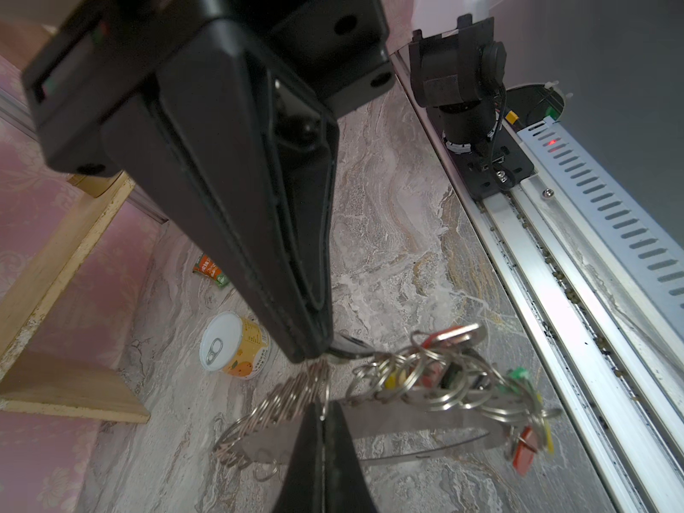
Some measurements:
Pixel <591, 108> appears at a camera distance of 34.9 cm.
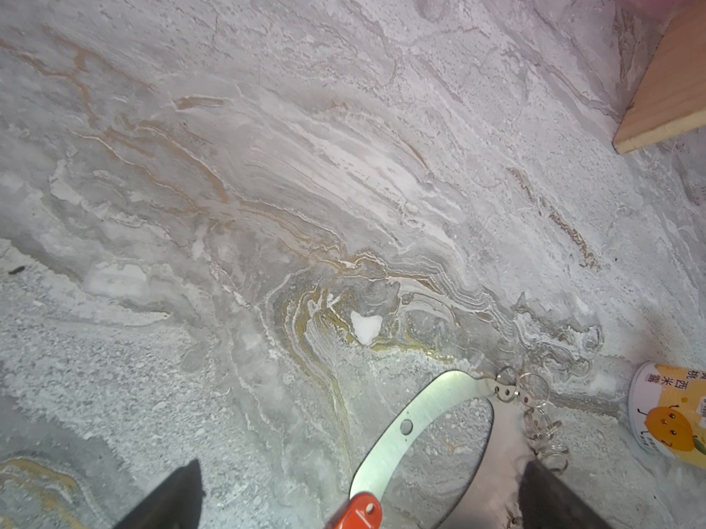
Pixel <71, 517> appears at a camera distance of 15.4 cm.
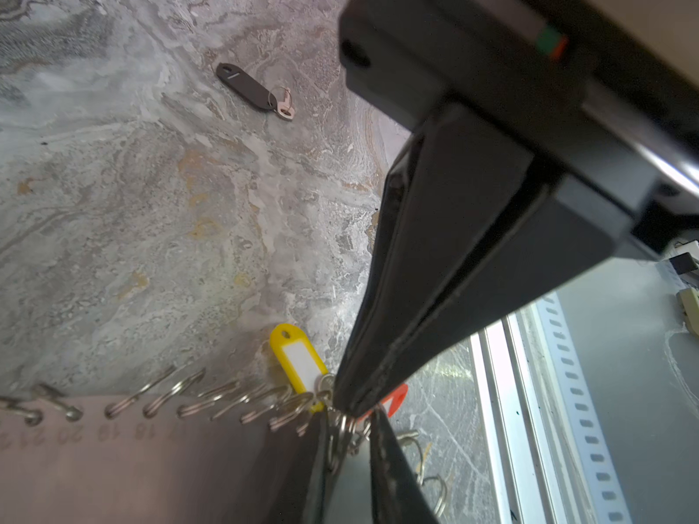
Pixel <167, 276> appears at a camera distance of 14.4 cm.
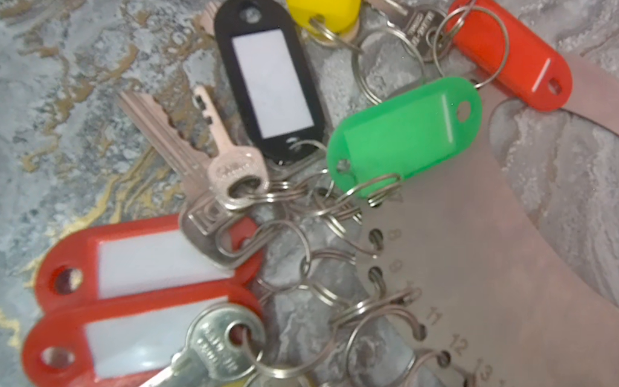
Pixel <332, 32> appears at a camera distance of 12.6 cm.
